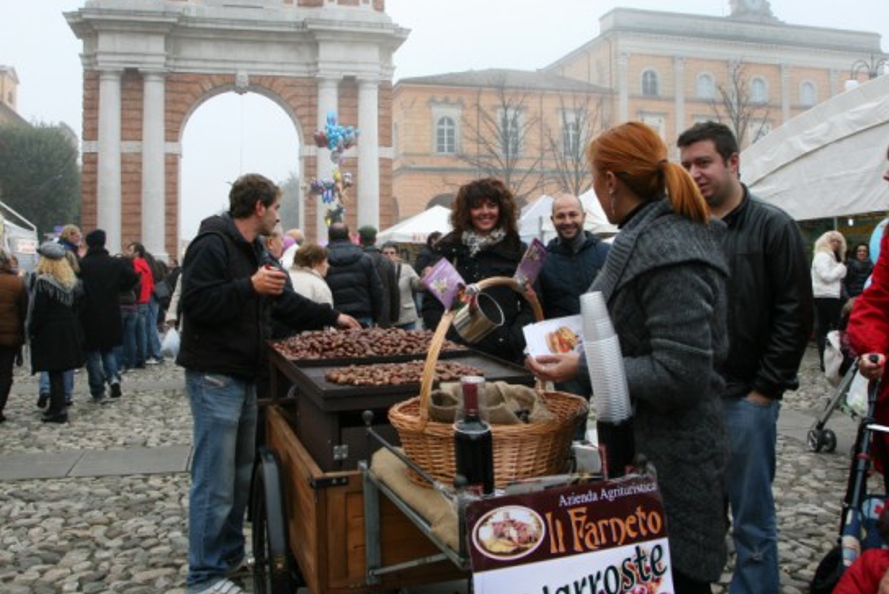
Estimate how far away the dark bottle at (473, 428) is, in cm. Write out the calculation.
Opposite edges: (470, 377), (475, 491)
Real size ≈ 28.3 cm
Apparent size = √((475 − 470)² + (491 − 377)²) = 114 px
Focal length ≈ 800 px
Distance from the camera = focal length × real size / apparent size = 800 × 28.3 / 114 = 198.6 cm
